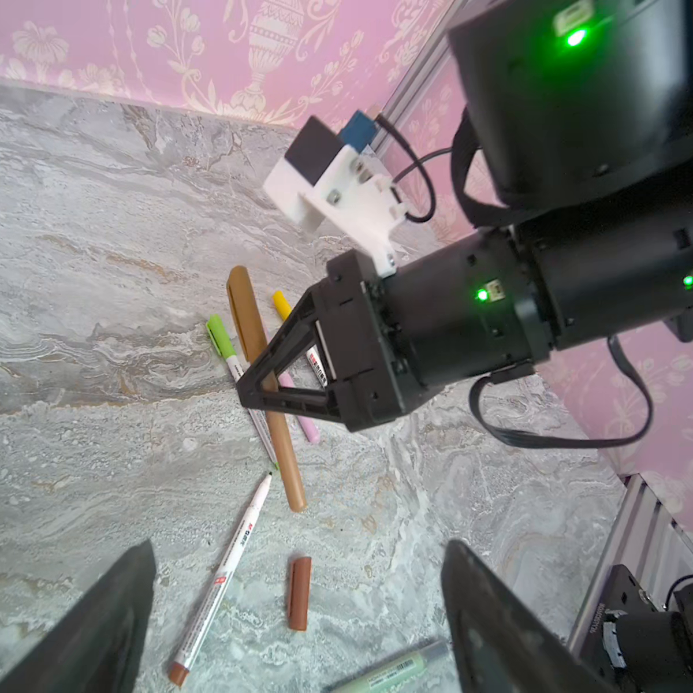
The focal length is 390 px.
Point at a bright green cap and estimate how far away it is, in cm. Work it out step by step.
Pixel: (216, 328)
Edge pixels: (210, 317), (228, 356)
Apparent size = sqrt((228 - 210)^2 + (356 - 317)^2) = 43 px
True size ≈ 3.8 cm
Distance = focal length * true size / apparent size = 390 * 3.8 / 43 = 34.5 cm
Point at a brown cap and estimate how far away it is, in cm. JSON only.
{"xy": [300, 566], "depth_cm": 28.0}
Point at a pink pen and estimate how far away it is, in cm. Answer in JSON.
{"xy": [312, 431], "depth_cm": 34.8}
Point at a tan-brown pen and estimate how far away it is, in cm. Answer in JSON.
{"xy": [239, 287], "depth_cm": 23.2}
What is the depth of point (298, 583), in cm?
27.4
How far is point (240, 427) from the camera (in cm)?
32.3
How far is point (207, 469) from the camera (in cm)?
29.3
